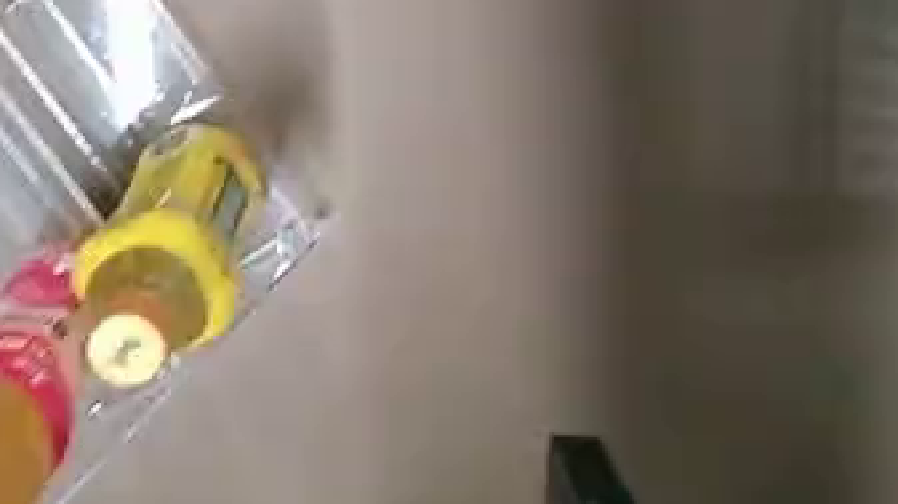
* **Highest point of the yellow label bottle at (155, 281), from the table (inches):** 9
